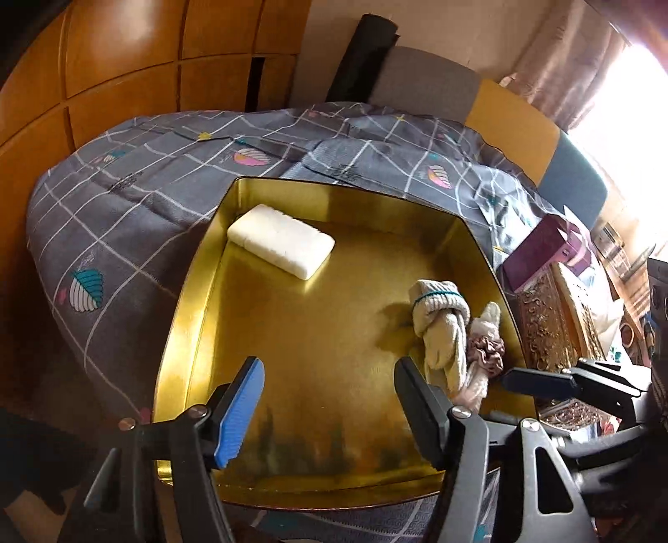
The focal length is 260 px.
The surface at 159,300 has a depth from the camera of one hundred ninety-six millimetres.
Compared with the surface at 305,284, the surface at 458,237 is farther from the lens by forty-nine millimetres.
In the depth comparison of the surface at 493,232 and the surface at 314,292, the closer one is the surface at 314,292.
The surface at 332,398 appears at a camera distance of one hundred eighty-five millimetres.
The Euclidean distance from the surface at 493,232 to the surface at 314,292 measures three hundred ninety millimetres.
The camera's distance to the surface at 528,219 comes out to five hundred thirty-one millimetres.
